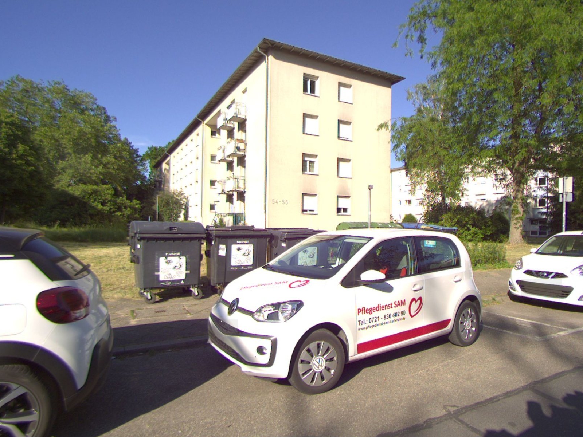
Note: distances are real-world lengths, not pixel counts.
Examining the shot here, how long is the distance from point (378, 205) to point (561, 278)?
22591 mm

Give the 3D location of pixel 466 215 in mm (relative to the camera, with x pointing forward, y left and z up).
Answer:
(26290, -13173, 263)

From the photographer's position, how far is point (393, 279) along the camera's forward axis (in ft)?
12.5

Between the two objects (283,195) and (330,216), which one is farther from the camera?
(330,216)

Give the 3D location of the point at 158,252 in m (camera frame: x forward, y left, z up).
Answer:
(6.57, 2.38, -0.58)

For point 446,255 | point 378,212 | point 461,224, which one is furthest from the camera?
point 378,212

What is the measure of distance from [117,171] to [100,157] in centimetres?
473

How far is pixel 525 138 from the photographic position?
1657cm

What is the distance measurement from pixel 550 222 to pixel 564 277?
3983 cm

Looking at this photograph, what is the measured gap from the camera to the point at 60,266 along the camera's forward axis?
9.04ft

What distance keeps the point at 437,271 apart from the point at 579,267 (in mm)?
4245

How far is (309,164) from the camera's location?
86.2 ft

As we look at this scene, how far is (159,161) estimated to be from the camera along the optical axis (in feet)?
242

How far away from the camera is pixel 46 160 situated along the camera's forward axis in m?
62.0

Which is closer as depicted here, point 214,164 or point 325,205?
point 325,205

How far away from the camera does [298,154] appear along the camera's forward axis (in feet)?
83.3

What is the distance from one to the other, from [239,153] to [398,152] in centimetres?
1242

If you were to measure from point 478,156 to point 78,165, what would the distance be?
176 feet

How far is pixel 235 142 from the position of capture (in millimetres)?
30351

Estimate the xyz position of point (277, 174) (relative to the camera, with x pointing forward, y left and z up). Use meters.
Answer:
(24.74, 0.97, 2.89)

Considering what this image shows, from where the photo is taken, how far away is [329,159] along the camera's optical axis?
2662cm

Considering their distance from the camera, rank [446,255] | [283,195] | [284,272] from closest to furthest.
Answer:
[284,272] < [446,255] < [283,195]

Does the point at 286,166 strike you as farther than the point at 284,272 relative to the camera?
Yes
